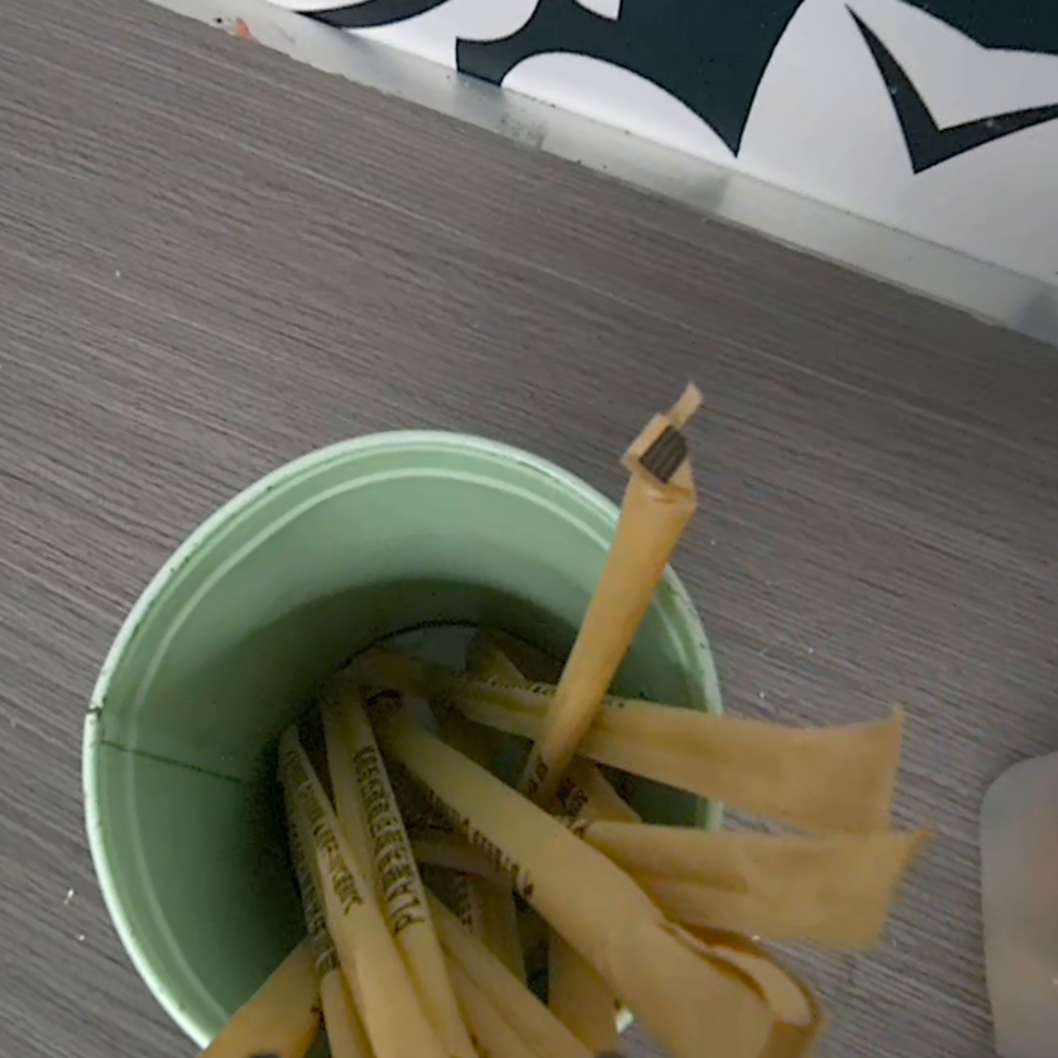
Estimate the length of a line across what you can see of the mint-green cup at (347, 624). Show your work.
True span ≈ 9.8 cm
Edges: (104, 894), (508, 447)
Apparent span = sqrt((508 - 104)^2 + (894 - 447)^2) = 603 px
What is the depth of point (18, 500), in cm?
35.4
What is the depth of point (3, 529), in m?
0.352
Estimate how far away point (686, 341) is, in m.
0.359
